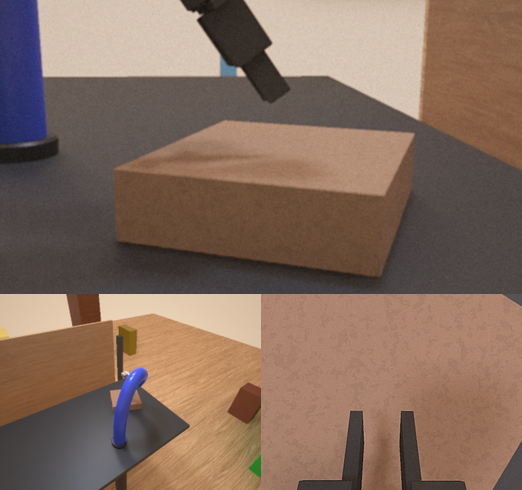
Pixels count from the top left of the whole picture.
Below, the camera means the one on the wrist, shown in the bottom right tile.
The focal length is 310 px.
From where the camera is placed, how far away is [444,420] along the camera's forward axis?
6.72 inches

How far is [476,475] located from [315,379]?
104mm

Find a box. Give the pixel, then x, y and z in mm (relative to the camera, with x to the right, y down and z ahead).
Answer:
[370, 359], at (-12, -18, 165)

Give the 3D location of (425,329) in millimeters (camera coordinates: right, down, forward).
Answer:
(18, -34, 166)

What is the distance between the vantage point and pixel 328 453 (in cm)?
16.6

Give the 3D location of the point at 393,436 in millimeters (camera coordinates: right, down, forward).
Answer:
(1, 24, 169)

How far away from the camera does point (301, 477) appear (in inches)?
6.54

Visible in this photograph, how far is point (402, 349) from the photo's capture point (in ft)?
0.55

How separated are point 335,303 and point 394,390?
5.6 cm

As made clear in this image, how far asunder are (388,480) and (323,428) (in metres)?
0.04

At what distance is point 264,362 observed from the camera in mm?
160

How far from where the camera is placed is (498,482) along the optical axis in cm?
23.1

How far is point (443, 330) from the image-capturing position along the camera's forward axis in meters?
0.17

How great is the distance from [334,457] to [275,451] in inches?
1.23

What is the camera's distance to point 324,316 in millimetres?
161
